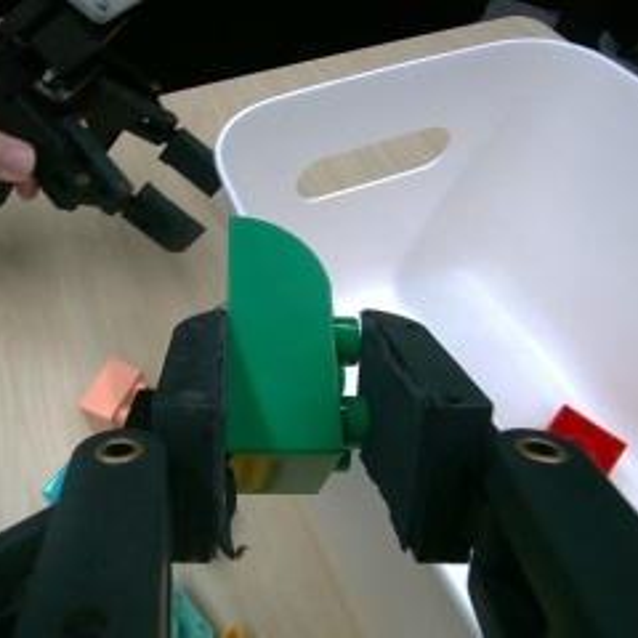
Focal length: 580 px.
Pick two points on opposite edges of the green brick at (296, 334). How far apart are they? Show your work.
True size: about 5.3 cm
Edges: (296, 237), (296, 493)
Apparent size = 493 - 237 = 256 px
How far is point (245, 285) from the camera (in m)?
0.113
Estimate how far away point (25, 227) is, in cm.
40.4
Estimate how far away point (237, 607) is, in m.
0.259
